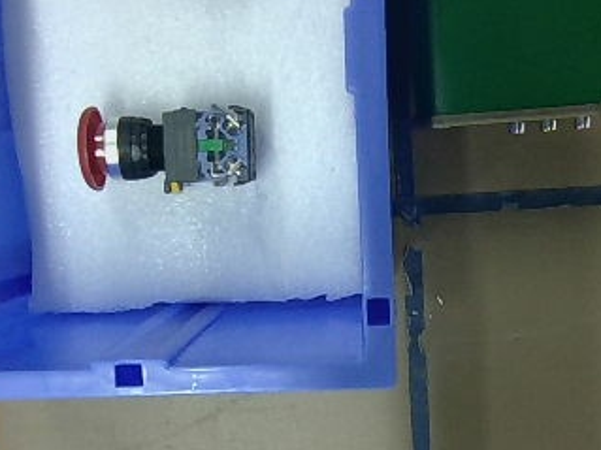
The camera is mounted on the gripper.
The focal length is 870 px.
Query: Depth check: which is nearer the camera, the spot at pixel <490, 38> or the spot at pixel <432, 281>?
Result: the spot at pixel <490, 38>
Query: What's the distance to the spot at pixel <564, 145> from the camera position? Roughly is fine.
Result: 447 mm
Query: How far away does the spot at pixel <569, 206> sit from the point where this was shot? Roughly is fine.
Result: 449 mm
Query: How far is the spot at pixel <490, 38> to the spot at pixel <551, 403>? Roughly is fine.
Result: 200 mm
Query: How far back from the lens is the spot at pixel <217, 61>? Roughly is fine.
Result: 429 mm
